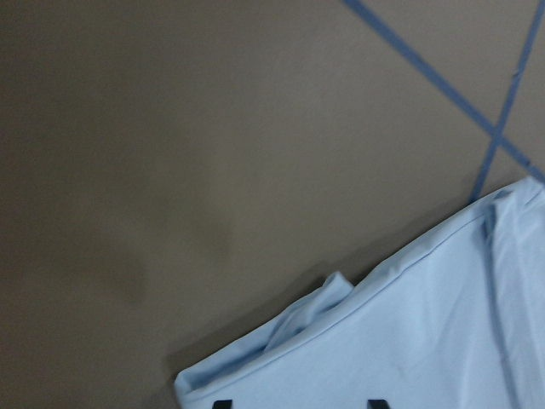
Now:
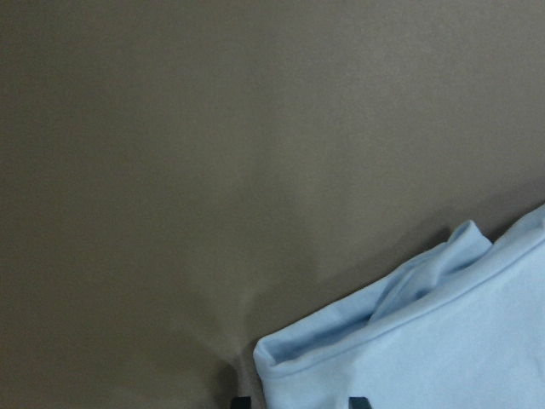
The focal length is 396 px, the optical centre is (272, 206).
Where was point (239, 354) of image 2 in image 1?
[163, 385]
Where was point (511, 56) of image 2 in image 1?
[368, 147]
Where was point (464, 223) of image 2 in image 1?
[332, 274]
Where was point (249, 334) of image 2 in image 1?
[171, 369]
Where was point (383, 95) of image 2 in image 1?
[270, 183]
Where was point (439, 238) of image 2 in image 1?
[317, 284]
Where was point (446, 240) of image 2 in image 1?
[321, 286]
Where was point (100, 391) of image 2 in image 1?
out of view
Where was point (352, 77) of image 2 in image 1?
[247, 173]
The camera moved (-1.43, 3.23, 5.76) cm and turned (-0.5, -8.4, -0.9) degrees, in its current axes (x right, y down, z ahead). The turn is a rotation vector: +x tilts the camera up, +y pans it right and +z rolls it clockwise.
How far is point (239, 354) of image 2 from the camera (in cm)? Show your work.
In image 1: (163, 385)
Lens distortion: small
With the camera's turn undone = (163, 385) rotated by (0.5, 8.4, 0.9) degrees = (221, 374)
Parallax in y = 374 - 354 = 20 px
Pixels from centre = 374 - 206 = 168 px
Depth = (focal length × move down - pixels from centre × move ahead) / parallax = (396 × 3.23 - 168 × 5.76) / 20 = (1279.08 - 967.68) / 20 = 311.4 / 20 = 15.6 cm
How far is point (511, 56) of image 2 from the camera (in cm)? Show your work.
In image 1: (368, 147)
Lens distortion: small
With the camera's turn undone = (368, 147) rotated by (0.5, 8.4, 0.9) degrees = (433, 143)
Parallax in y = 143 - 56 = 87 px
Pixels from centre = 143 - 206 = -63 px
Depth = (focal length × move down - pixels from centre × move ahead) / parallax = (396 × 3.23 - (-63) × 5.76) / 87 = (1279.08 - (-362.88)) / 87 = 1641.96 / 87 = 18.9 cm
